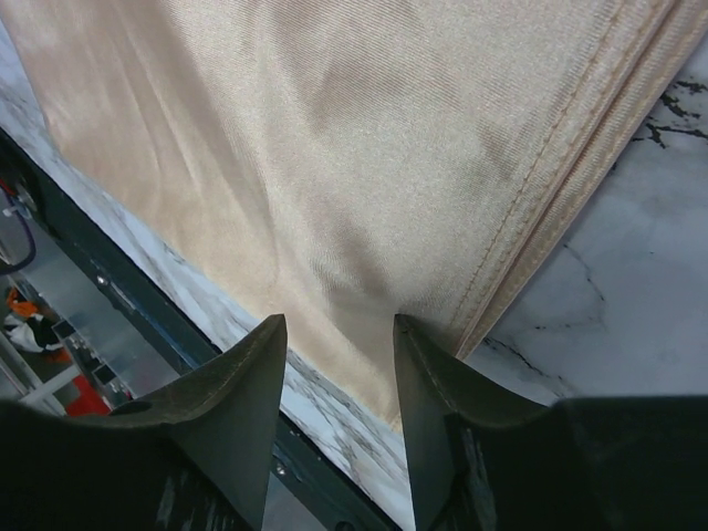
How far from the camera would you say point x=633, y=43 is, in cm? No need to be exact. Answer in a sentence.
Point x=633, y=43 sits about 7 cm away.
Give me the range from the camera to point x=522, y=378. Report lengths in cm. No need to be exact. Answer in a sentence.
I'd estimate 13 cm.
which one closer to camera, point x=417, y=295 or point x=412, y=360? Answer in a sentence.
Point x=412, y=360 sits closer.
